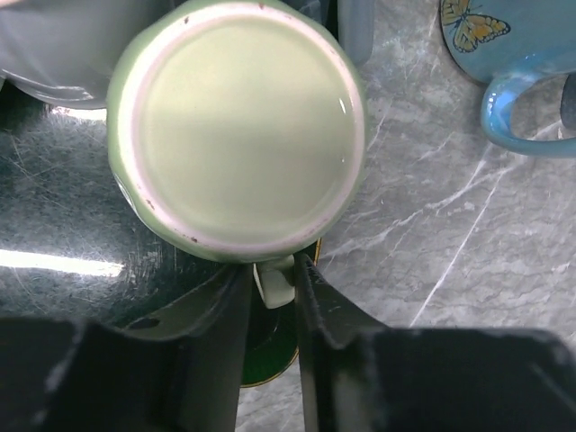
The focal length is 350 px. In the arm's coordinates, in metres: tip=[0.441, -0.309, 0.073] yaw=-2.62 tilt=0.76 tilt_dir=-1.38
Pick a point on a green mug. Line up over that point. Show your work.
Green mug: pixel (238, 126)
Going straight down, the gripper lands at: (272, 260)
Error right in the image ≈ -0.019 m
Error up in the image ≈ 0.051 m
Image right, in the arm's axes = (cos(yaw), sin(yaw)) = (cos(-2.62), sin(-2.62)) = (-0.867, -0.498)
Image up, in the arm's axes = (-sin(yaw), cos(yaw)) = (0.498, -0.867)
Move = error right × image right + error up × image up = -0.019 × (-0.867, -0.498) + 0.051 × (0.498, -0.867) = (0.042, -0.035) m
Target = tip + move = (0.441, -0.309) + (0.042, -0.035) = (0.483, -0.344) m
Length of the move = √(0.042² + (-0.035)²) = 0.055 m
Already lined up (within 0.02 m)? 0.055 ≥ 0.02, so no
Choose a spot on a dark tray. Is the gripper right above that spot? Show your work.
Dark tray: pixel (63, 211)
Going straight down, the gripper lands at: (272, 260)
Error right in the image ≈ -0.094 m
Error up in the image ≈ 0.016 m
Image right, in the arm's axes = (cos(yaw), sin(yaw)) = (cos(-2.62), sin(-2.62)) = (-0.867, -0.498)
Image up, in the arm's axes = (-sin(yaw), cos(yaw)) = (0.498, -0.867)
Move = error right × image right + error up × image up = -0.094 × (-0.867, -0.498) + 0.016 × (0.498, -0.867) = (0.089, 0.033) m
Target = tip + move = (0.441, -0.309) + (0.089, 0.033) = (0.530, -0.276) m
Length of the move = √(0.089² + 0.033²) = 0.095 m
Lined up (within 0.02 m)? 0.095 ≥ 0.02, so no
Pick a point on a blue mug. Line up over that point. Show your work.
Blue mug: pixel (504, 46)
Going straight down, the gripper lands at: (272, 260)
Error right in the image ≈ 0.121 m
Error up in the image ≈ 0.098 m
Image right, in the arm's axes = (cos(yaw), sin(yaw)) = (cos(-2.62), sin(-2.62)) = (-0.867, -0.498)
Image up, in the arm's axes = (-sin(yaw), cos(yaw)) = (0.498, -0.867)
Move = error right × image right + error up × image up = 0.121 × (-0.867, -0.498) + 0.098 × (0.498, -0.867) = (-0.056, -0.145) m
Target = tip + move = (0.441, -0.309) + (-0.056, -0.145) = (0.385, -0.454) m
Length of the move = √((-0.056)² + (-0.145)²) = 0.155 m
Already lined up (within 0.02 m)? 0.155 ≥ 0.02, so no
